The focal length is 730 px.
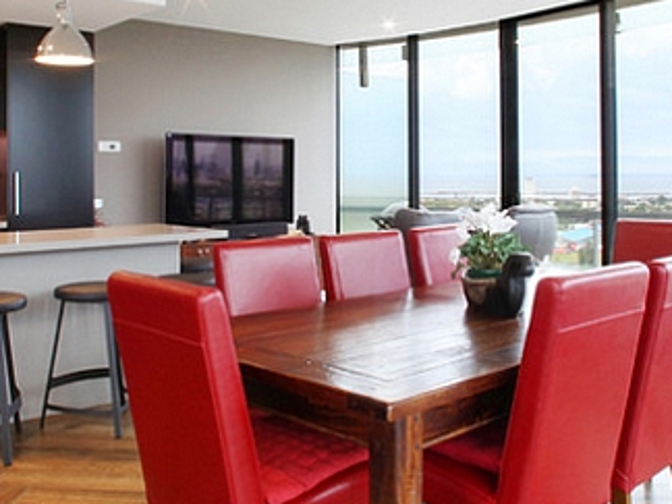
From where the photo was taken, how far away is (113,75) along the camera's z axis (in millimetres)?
6799

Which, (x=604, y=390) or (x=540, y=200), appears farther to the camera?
(x=540, y=200)

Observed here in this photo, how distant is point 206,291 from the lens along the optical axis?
5.11ft

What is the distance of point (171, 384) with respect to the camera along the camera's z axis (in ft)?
5.53

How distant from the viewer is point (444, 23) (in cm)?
694

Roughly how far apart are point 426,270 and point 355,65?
5.31 metres

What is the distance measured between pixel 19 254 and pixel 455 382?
2.72 metres

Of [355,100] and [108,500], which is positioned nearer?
[108,500]

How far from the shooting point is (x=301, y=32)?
24.3 feet

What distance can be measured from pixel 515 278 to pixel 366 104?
6026 millimetres

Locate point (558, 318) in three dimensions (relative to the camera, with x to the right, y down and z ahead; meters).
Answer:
(0.50, 0.14, 1.67)

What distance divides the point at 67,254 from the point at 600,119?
167 inches

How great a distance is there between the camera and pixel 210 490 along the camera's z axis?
1697mm

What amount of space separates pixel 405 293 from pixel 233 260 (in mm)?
810

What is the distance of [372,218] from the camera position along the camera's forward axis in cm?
807

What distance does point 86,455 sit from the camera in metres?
3.41

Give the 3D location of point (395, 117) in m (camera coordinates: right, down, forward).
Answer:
(0.66, -1.52, 8.01)

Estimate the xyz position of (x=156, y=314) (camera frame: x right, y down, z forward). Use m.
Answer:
(-0.40, 0.13, 1.66)

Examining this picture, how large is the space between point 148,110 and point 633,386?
5.89m

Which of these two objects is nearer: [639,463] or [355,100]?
[639,463]

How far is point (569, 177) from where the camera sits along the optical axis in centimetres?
629

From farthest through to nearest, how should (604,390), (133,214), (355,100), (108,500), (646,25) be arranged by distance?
(355,100), (133,214), (646,25), (108,500), (604,390)

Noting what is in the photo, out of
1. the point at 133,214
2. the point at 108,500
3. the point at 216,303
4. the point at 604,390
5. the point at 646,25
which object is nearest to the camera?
the point at 216,303
